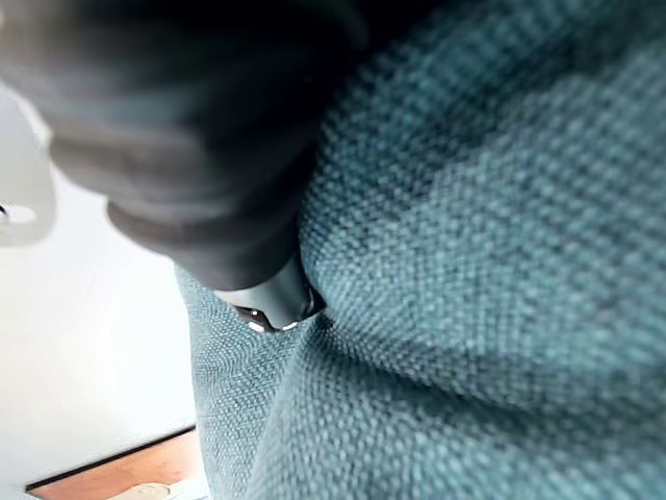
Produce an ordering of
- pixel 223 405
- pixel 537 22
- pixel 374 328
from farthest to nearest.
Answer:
pixel 223 405 > pixel 374 328 > pixel 537 22

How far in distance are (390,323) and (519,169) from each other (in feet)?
0.11

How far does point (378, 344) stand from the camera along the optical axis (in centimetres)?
7.0

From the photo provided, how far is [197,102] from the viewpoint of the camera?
0.04 meters

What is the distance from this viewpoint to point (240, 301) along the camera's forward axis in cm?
8.3

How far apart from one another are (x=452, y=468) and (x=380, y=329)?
0.03 metres

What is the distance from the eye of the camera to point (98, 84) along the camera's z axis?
0.140 ft

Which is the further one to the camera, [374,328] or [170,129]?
[374,328]

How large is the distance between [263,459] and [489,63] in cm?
9.6

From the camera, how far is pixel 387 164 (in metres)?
0.06

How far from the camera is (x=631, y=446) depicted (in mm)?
45

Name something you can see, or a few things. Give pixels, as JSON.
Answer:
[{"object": "teal weave", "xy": [500, 259]}]

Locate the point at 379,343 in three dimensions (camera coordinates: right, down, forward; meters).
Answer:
(0.013, 0.016, 0.069)

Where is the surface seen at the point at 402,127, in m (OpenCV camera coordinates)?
(0.014, -0.024, 0.057)

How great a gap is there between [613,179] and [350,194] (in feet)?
0.13

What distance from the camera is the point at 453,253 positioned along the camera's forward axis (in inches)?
2.26

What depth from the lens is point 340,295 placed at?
0.234 feet

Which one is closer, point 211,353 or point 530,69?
point 530,69
